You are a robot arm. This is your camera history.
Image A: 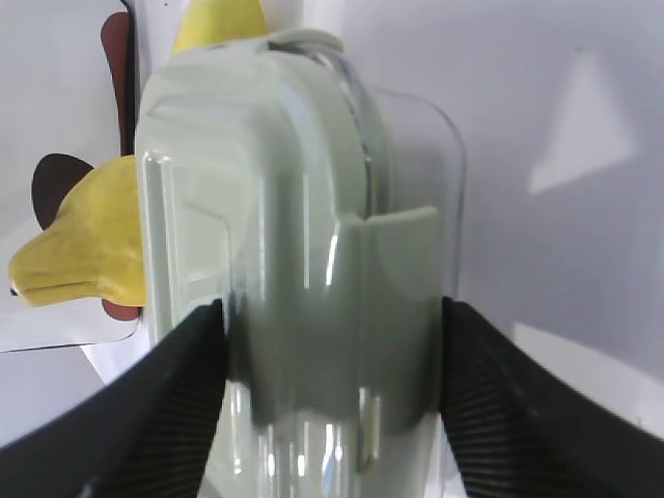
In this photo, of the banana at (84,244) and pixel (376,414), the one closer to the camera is pixel (376,414).
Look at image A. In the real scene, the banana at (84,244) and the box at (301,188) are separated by 0.18 metres, point to point.
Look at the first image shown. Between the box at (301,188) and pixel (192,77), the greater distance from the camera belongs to pixel (192,77).
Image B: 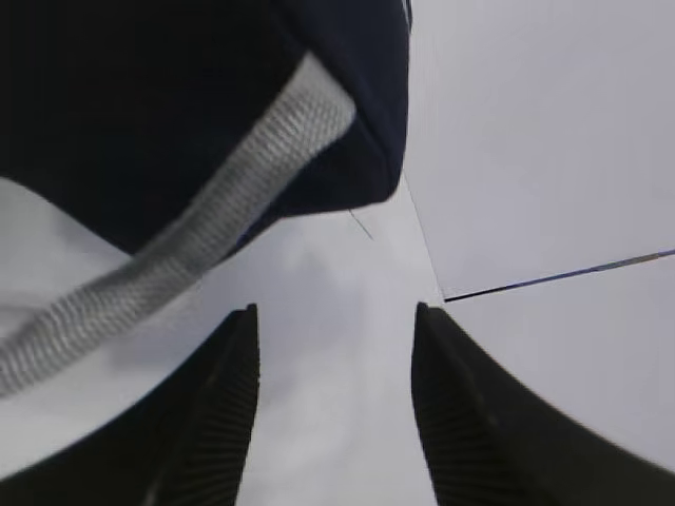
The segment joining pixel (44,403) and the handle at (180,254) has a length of 0.17 metres.
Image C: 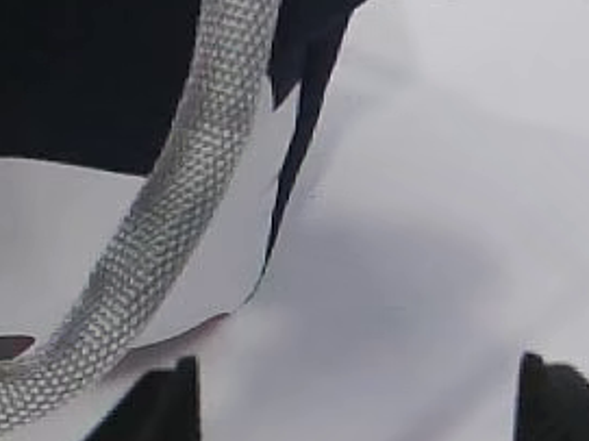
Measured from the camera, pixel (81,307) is 0.22 metres away.
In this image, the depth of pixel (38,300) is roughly 0.28 metres.
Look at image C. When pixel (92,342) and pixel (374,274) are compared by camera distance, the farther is pixel (374,274).
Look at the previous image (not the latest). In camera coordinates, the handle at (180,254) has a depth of 0.13 metres.
